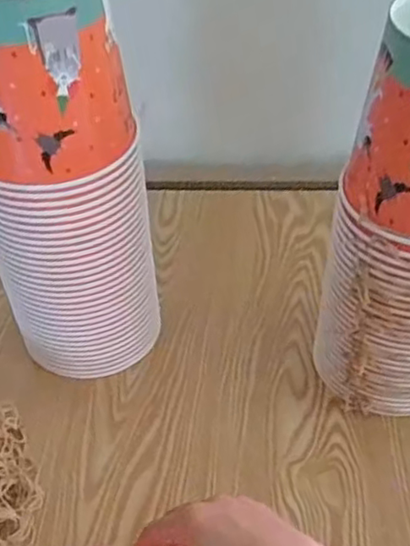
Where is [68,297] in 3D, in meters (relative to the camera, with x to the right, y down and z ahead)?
(-0.139, 0.028, 0.623)

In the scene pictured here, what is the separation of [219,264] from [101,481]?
1.184 feet

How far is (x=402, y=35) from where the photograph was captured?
45.9cm

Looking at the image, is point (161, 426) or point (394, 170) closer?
point (394, 170)

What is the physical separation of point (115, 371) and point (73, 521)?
0.193m

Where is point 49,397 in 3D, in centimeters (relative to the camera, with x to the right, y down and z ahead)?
(-17.4, 14.0, 66.2)

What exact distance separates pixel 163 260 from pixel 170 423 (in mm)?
277

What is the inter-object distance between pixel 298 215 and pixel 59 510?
1.809ft

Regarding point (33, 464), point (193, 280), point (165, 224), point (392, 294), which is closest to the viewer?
point (392, 294)

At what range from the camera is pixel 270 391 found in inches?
26.06

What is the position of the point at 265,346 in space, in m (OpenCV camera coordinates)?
(0.071, 0.088, 0.717)

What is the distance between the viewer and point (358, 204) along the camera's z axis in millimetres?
524

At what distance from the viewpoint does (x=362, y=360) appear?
0.587m

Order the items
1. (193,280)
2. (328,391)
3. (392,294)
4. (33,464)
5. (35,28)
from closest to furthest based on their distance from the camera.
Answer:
(35,28) → (392,294) → (33,464) → (328,391) → (193,280)

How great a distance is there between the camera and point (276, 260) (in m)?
0.840

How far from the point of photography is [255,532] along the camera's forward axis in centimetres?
33.6

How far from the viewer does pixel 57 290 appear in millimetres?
617

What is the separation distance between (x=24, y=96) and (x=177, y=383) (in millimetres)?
327

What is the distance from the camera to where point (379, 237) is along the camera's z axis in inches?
20.08

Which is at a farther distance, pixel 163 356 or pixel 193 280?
pixel 193 280

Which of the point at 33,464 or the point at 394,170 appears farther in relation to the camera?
the point at 33,464

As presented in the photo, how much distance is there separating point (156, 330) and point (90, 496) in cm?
23.5

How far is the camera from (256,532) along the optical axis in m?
0.336
